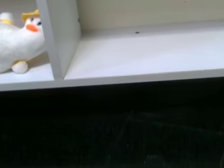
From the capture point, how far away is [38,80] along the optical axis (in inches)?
12.98

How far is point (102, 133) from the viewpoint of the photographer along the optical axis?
35.4 centimetres

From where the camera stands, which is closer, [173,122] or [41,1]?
[41,1]

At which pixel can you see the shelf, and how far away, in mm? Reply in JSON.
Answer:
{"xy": [184, 51], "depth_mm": 361}

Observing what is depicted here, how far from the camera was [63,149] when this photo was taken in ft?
1.10

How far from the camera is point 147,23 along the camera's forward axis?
0.47m

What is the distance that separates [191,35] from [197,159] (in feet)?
0.70

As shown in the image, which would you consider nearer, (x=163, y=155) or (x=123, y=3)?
(x=163, y=155)

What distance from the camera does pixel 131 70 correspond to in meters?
0.33

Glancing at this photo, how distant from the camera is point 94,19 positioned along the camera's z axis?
0.47 metres

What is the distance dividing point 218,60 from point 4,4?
392mm

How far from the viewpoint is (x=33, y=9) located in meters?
0.45

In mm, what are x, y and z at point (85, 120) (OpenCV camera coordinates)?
(-42, 58, 383)

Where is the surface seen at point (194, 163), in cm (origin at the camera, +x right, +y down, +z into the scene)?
(10.2, 9.7, 29.5)

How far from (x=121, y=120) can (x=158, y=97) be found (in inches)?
3.22

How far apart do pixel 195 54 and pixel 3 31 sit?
0.28 metres

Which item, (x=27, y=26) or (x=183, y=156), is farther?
(x=27, y=26)

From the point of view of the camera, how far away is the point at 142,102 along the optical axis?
0.40m
